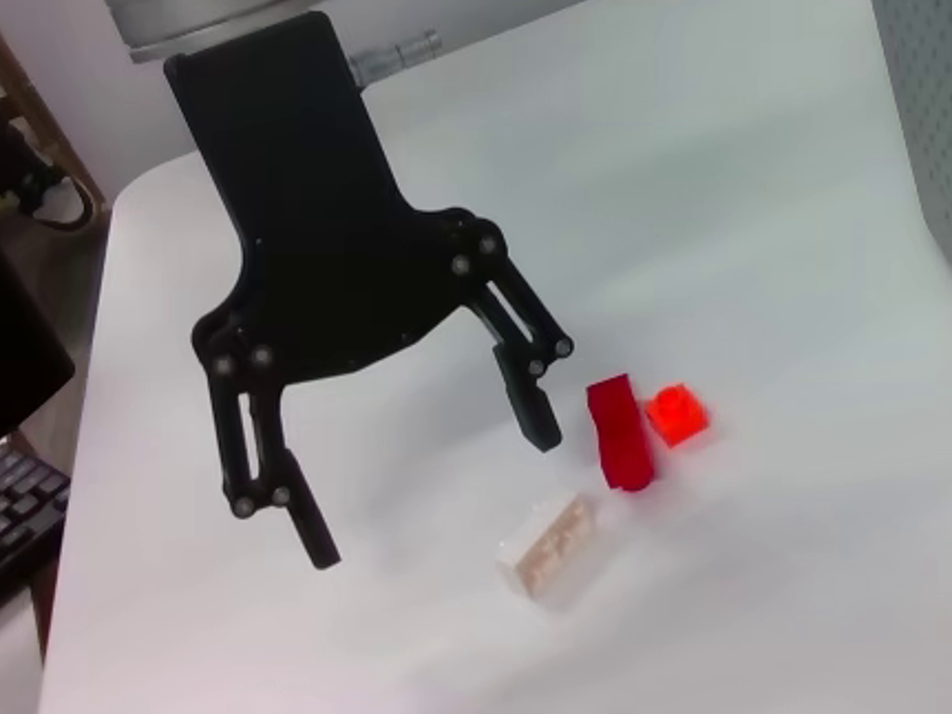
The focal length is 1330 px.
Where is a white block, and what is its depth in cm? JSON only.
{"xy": [557, 527], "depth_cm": 40.4}
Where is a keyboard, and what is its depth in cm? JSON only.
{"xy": [7, 498], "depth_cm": 84.0}
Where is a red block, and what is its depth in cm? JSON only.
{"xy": [626, 460], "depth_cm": 42.3}
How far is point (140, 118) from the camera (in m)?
0.760
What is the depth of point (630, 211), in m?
0.554
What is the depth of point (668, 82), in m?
0.633
